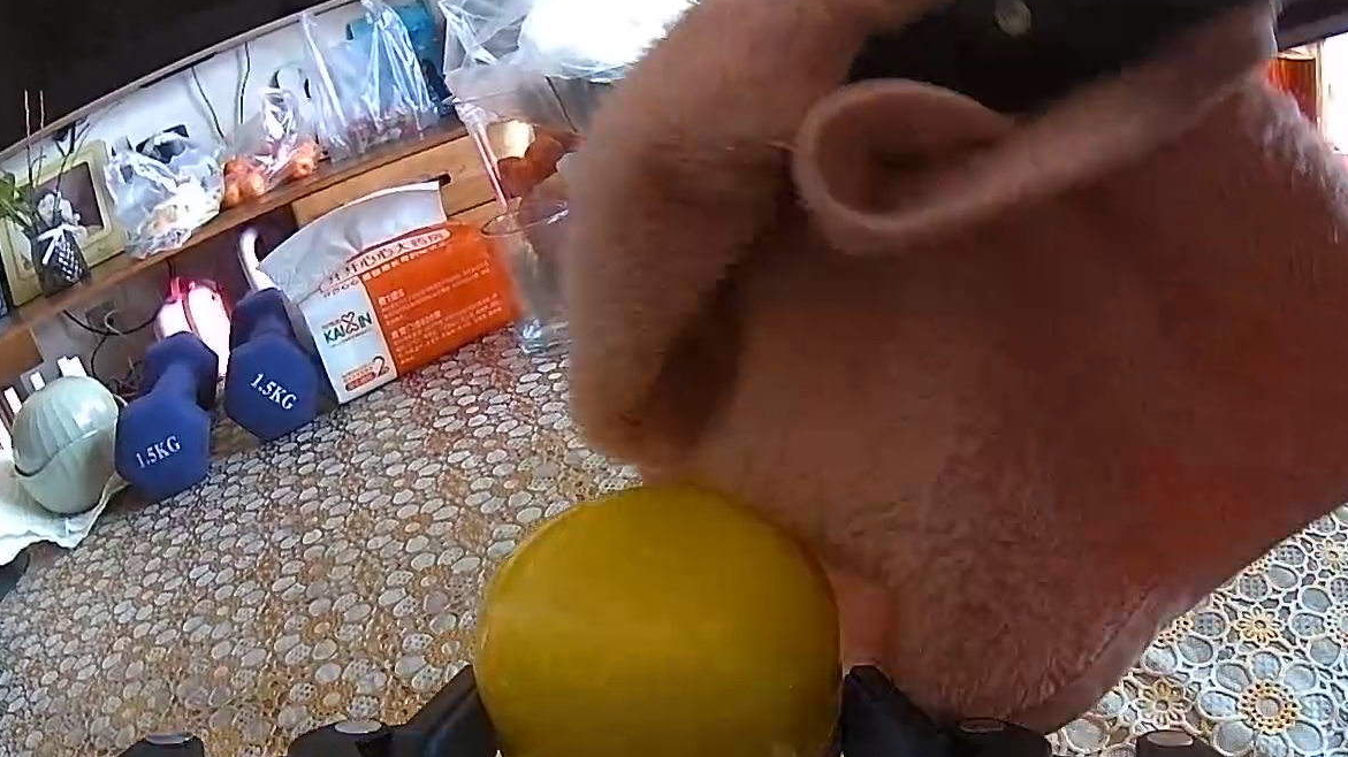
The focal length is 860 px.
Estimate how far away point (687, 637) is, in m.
0.109
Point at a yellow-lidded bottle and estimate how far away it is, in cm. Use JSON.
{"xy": [656, 652], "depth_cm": 10.8}
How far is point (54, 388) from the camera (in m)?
0.442
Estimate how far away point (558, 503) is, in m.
0.355
